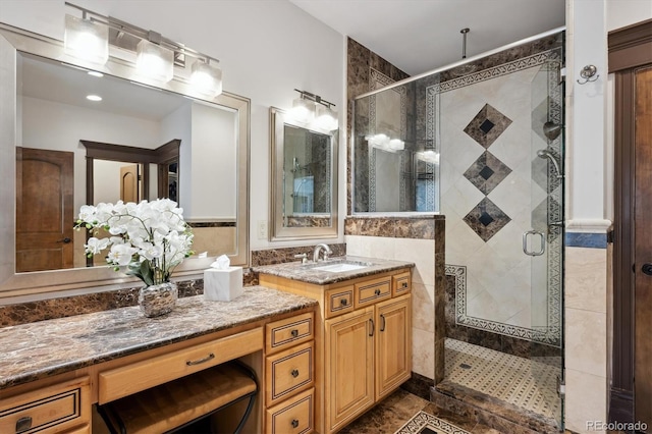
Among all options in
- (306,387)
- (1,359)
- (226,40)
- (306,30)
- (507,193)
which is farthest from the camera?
(507,193)

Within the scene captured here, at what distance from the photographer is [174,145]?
5.79ft

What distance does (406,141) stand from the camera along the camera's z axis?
9.06 ft

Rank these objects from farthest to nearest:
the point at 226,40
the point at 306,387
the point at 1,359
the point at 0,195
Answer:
the point at 226,40
the point at 306,387
the point at 0,195
the point at 1,359

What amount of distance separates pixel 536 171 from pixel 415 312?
1399 millimetres

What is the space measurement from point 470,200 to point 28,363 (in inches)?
125

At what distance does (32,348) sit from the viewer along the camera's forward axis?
1.06 metres

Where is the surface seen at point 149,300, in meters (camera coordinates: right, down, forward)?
(-0.75, 0.35, 1.37)

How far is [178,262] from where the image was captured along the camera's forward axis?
149cm

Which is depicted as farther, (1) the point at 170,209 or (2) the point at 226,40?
(2) the point at 226,40

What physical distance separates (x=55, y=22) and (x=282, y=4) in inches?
54.4

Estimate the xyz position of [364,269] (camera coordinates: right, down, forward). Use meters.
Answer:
(0.24, 0.33, 2.01)

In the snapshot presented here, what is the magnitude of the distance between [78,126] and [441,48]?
289 cm

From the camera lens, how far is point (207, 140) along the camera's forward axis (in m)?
1.89

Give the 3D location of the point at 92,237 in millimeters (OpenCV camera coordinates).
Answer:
(-1024, 91, 1412)

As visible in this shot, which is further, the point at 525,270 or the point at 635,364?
the point at 525,270

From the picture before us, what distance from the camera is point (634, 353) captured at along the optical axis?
190 centimetres

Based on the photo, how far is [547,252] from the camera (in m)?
2.20

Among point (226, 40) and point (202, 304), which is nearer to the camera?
point (202, 304)

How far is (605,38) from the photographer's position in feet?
5.27

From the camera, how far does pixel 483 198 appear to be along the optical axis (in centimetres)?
303

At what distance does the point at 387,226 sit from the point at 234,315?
54.4 inches

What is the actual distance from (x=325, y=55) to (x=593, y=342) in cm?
254
